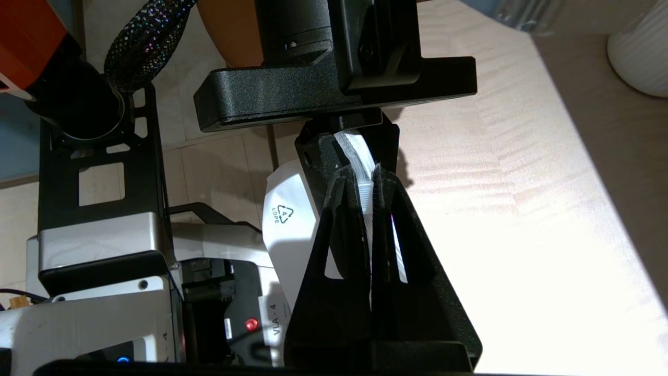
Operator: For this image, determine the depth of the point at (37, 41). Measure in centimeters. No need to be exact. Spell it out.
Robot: Thirty-three centimetres
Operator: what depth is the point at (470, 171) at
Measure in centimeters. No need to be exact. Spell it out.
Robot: Twenty-eight centimetres
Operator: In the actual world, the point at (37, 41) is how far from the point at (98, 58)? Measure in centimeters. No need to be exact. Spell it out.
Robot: One hundred seventeen centimetres
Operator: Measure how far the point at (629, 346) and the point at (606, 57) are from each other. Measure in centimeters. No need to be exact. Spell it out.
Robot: Twenty-six centimetres
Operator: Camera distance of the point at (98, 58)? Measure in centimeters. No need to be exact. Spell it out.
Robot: One hundred twenty-seven centimetres
